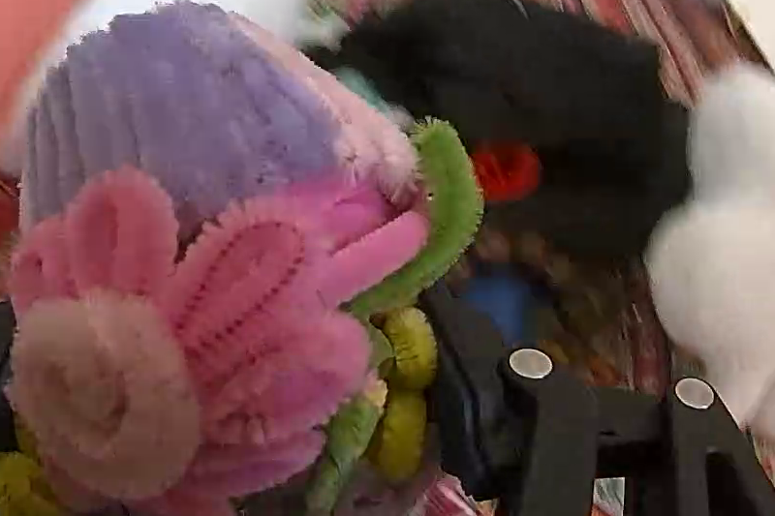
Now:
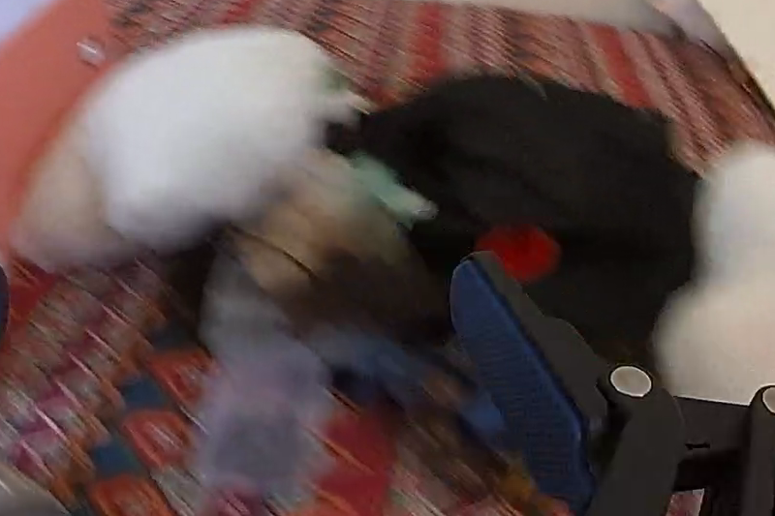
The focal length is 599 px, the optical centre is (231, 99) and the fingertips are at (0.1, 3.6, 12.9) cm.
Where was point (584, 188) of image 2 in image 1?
[568, 104]
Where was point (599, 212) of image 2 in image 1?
[583, 127]
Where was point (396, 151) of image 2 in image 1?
[378, 64]
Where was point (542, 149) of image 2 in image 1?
[521, 62]
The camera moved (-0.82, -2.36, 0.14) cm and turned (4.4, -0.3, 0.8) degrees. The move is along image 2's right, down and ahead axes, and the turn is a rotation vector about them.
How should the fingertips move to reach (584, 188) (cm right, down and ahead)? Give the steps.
In image 1: (568, 104)
Lens distortion: too large to triangulate
Depth by eye ≈ 25.6 cm
Right of the camera ≈ 17.5 cm
Down from the camera ≈ 4.4 cm
Offset = (right, down, depth) − fingertips = (17.5, 4.4, 25.6) − (0.1, 3.6, 12.9) = (17.4, 0.8, 12.7) cm
Would closing now pinch that exact spot? no
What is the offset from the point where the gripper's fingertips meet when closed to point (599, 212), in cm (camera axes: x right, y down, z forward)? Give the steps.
In image 1: (583, 127)
Lens distortion: too large to triangulate
Depth by eye ≈ 25.1 cm
Right of the camera ≈ 18.2 cm
Down from the camera ≈ 5.6 cm
Offset = (right, down, depth) − fingertips = (18.2, 5.6, 25.1) − (0.1, 3.6, 12.9) = (18.1, 2.0, 12.2) cm
Would closing now pinch that exact spot? no
